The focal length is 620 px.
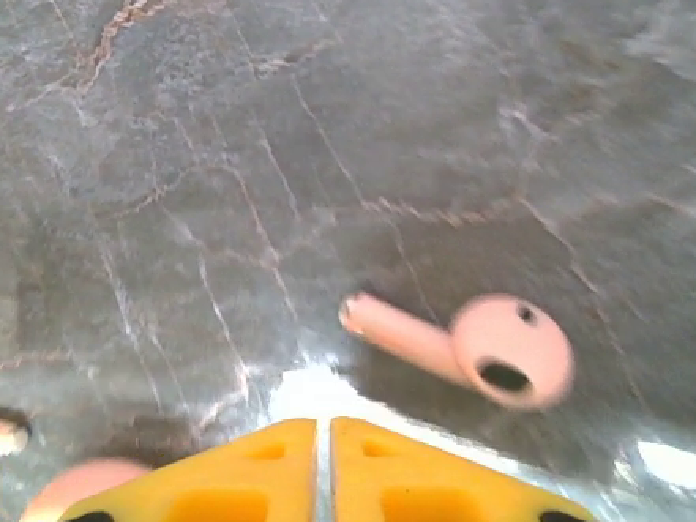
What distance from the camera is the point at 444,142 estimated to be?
0.280 feet

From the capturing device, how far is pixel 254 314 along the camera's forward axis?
0.11m

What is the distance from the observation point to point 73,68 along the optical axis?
10.3cm

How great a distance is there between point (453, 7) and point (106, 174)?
6.7 cm

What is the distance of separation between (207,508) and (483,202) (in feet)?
0.17

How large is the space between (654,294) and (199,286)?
0.07 meters

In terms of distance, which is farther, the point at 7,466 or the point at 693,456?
the point at 7,466

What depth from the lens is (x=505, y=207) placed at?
85 millimetres

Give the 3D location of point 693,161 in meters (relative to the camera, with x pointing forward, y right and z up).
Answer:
(0.076, 0.042, 0.012)

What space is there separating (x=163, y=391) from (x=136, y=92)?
5.7cm

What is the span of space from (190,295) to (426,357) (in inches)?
1.76

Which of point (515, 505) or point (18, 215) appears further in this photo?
point (18, 215)

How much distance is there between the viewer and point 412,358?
0.304 ft

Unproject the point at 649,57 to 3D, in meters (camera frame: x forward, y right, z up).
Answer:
(0.073, 0.036, 0.024)

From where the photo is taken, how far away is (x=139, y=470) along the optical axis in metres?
0.13

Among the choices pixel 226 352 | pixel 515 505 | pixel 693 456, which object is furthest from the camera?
pixel 226 352

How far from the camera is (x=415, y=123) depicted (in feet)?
0.28

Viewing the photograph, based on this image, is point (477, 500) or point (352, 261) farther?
point (352, 261)

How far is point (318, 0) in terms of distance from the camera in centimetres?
8.5

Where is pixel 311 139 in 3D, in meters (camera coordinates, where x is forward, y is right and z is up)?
(0.092, -0.006, 0.018)

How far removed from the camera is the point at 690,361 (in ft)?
0.28

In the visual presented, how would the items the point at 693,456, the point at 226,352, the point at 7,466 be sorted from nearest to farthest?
the point at 693,456, the point at 226,352, the point at 7,466

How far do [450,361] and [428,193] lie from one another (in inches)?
0.95
